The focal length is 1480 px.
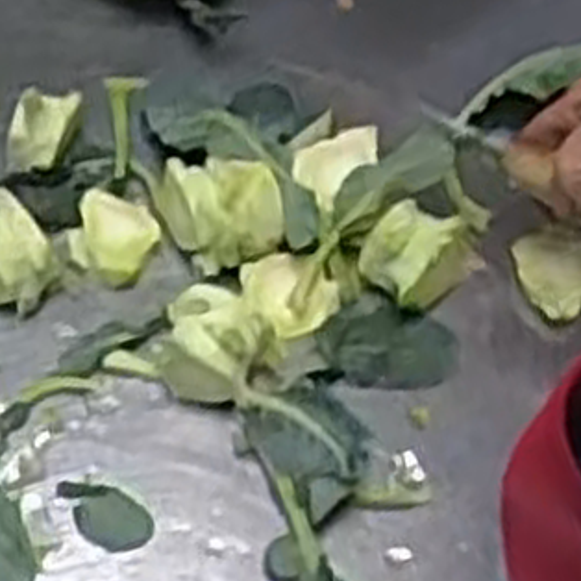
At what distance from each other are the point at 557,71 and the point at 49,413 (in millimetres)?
315

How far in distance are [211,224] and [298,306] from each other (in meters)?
0.057

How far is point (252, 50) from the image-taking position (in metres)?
0.789

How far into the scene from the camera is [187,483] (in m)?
0.663

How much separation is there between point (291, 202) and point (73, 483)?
163 millimetres

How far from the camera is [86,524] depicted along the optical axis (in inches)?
25.51

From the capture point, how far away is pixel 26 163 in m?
0.723

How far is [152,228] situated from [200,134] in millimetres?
56

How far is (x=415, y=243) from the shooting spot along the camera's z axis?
691 mm

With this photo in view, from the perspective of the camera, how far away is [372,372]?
2.299 feet

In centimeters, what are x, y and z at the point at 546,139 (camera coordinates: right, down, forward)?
(11.6, -6.9, 67.3)

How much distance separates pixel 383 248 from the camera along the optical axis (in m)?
0.695

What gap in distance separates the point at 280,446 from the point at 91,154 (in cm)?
18.3

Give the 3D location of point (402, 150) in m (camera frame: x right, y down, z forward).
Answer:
(0.054, -0.067, 0.710)

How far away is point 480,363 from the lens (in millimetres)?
710

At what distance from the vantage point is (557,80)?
0.764 metres

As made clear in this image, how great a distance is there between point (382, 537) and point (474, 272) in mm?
148

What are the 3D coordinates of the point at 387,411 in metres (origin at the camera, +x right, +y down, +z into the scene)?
(0.045, 0.056, 0.691)
